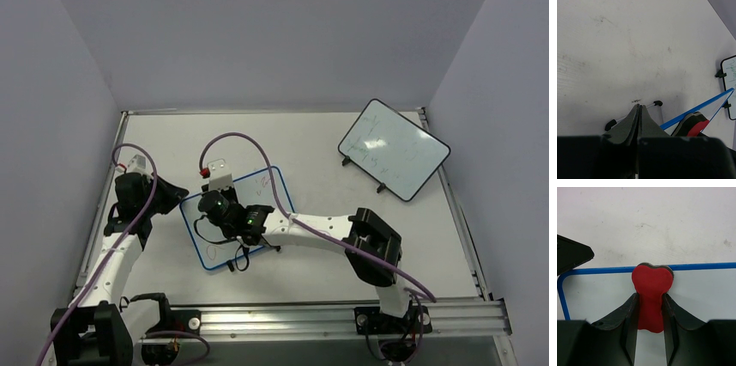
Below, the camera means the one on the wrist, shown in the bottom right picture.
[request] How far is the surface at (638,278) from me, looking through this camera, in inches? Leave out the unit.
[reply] 5.3
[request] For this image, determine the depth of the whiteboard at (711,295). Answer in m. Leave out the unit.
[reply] 0.152
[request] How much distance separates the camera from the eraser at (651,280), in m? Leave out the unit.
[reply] 0.134
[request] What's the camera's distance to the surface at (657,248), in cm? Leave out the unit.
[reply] 32.0
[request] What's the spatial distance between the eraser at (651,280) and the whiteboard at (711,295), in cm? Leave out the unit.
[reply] 6.8
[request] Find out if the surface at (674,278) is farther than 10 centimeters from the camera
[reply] Yes
